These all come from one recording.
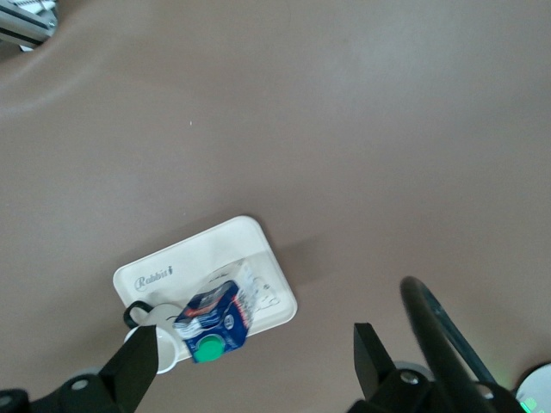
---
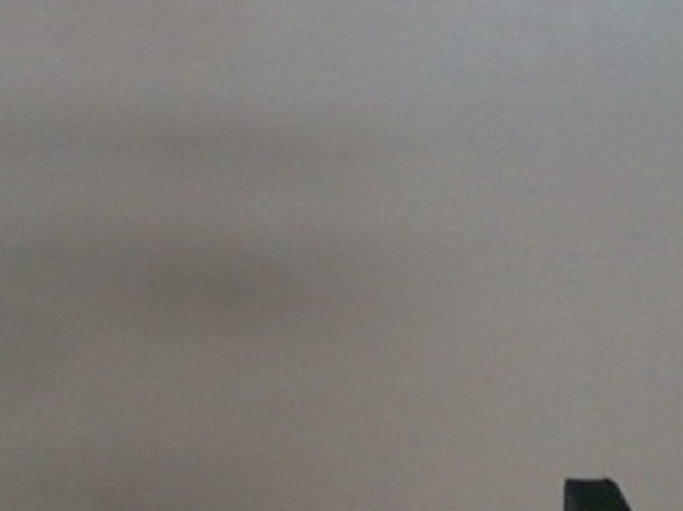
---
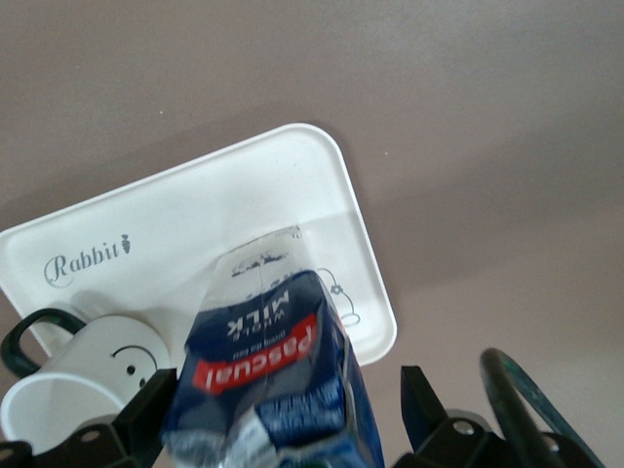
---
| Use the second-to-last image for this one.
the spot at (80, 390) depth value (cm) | 68 |
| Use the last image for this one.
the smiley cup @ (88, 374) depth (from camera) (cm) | 26 |
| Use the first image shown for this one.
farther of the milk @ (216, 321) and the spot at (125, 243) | spot at (125, 243) |
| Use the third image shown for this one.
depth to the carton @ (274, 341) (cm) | 14 |
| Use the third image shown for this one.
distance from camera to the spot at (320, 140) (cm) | 29 |
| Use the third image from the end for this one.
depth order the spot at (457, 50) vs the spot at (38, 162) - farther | spot at (38, 162) |
